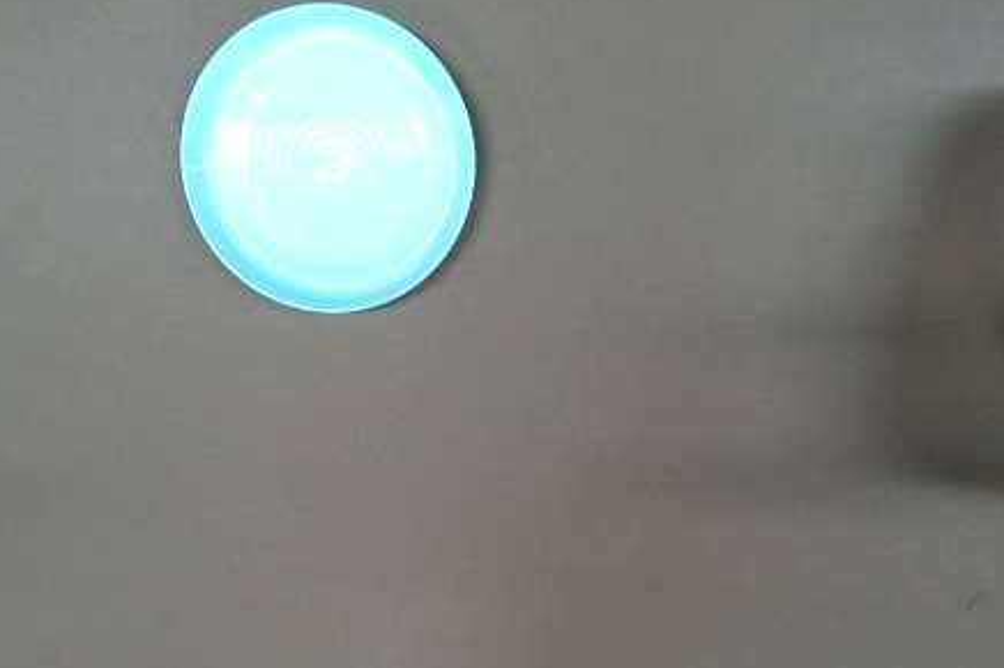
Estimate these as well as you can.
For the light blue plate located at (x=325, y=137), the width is eighteen centimetres.
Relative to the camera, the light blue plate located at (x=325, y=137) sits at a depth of fifty-six centimetres.
